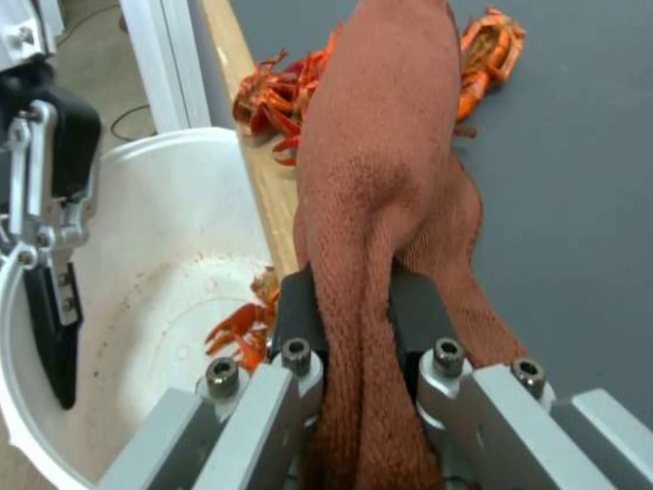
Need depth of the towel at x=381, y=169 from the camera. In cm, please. 12.0 centimeters
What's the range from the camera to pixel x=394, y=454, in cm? 8.9 centimeters
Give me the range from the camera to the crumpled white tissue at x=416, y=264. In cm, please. I can't answer that: there isn't a crumpled white tissue in the photo.
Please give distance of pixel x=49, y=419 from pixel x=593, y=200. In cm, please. 30.1 centimeters
